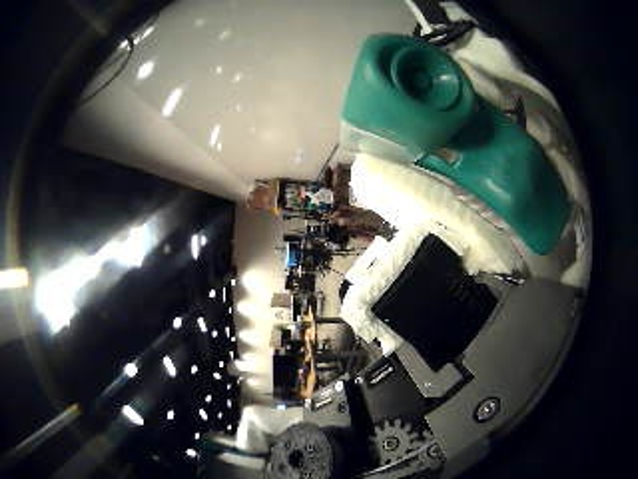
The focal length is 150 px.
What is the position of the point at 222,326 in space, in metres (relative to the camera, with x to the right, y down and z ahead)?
(-3.677, 3.506, 4.774)

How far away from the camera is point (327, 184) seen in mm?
1580

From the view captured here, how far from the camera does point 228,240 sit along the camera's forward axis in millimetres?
5282

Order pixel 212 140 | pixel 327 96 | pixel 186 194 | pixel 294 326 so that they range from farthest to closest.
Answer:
pixel 294 326 → pixel 186 194 → pixel 212 140 → pixel 327 96

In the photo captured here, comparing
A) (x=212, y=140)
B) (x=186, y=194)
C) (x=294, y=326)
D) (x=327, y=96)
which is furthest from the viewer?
(x=294, y=326)

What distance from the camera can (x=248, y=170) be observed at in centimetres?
188.8

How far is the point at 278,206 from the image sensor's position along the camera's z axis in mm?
2211

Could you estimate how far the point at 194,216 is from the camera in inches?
135.71

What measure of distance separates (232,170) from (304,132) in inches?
55.08

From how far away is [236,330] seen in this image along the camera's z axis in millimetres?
5323

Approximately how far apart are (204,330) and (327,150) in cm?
586.5

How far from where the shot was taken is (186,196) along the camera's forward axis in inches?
120.53

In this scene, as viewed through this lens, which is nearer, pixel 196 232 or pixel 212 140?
pixel 212 140

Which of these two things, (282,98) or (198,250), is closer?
(282,98)

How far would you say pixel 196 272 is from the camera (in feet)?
11.856

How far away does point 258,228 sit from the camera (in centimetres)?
558.1

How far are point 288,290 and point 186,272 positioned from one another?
11.531 ft

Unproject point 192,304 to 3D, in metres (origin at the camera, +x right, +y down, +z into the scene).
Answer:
(-3.576, 1.960, 3.352)

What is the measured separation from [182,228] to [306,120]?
13.186ft

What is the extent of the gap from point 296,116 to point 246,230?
5.442 metres

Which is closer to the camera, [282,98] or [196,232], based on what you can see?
[282,98]

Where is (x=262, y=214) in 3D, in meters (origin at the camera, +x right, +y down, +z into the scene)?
(-2.079, -0.822, 5.596)

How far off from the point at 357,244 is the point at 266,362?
6438mm
